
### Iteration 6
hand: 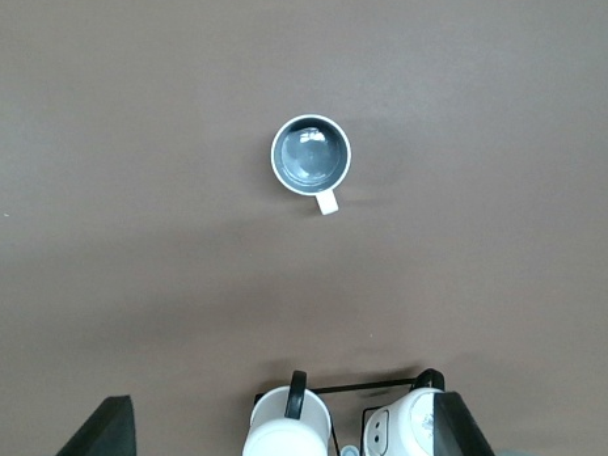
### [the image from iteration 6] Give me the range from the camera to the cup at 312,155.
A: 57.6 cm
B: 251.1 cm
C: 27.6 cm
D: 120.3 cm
A


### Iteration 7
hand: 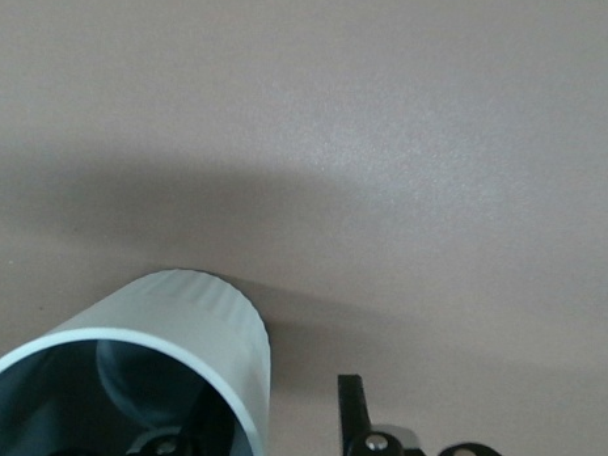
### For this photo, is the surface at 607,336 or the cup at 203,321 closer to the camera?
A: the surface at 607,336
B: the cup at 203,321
B

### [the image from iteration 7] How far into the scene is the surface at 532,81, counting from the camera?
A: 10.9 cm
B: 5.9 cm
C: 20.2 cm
C

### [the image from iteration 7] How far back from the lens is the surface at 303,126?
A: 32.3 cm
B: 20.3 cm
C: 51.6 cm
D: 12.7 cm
B

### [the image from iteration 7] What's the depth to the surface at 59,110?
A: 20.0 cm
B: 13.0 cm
A

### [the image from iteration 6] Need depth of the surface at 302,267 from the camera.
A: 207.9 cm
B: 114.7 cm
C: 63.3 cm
C

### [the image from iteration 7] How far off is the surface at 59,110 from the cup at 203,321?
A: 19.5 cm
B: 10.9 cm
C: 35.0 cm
B

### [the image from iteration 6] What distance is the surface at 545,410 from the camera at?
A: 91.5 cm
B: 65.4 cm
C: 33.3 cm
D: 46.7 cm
B

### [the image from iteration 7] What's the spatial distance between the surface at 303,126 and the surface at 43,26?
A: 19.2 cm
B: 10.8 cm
B

